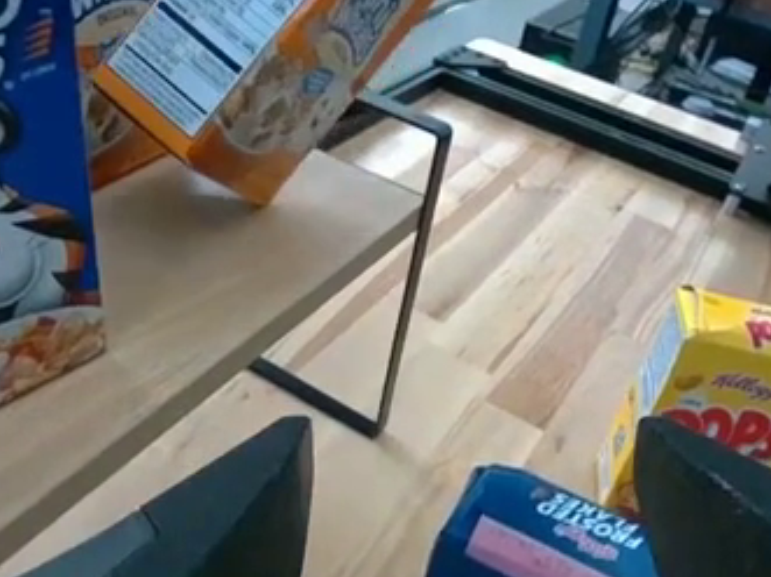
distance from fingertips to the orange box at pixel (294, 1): 17 cm.
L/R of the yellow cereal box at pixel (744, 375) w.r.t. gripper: Right.
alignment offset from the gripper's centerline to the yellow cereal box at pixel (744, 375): 13 cm to the right, 8 cm down.
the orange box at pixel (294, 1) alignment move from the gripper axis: 5 cm to the left, 7 cm up.
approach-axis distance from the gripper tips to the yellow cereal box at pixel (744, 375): 20 cm.
